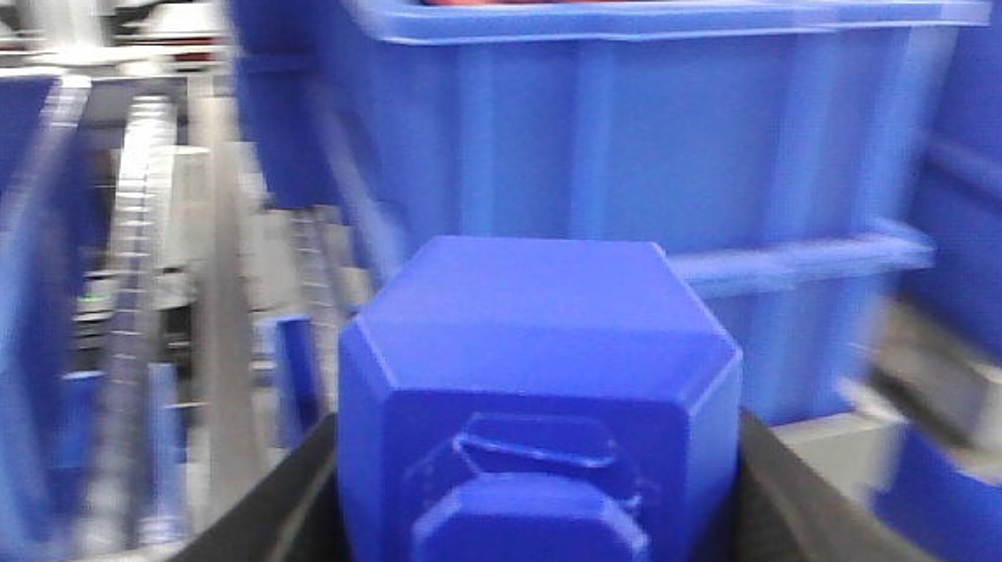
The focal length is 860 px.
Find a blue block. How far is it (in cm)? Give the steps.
Pixel: (512, 359)
Edges: (339, 452), (735, 462)
Size in the image = √((735 − 339)² + (462 − 452)²) = 396 px
Real size ≈ 4.4 cm
Distance from the camera = focal length × real size / size in the image = 860 × 4.4 / 396 = 9.6 cm
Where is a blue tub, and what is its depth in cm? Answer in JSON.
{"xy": [25, 245], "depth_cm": 50.3}
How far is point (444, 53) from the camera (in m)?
0.421
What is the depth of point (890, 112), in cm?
52.9
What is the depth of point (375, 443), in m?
0.088
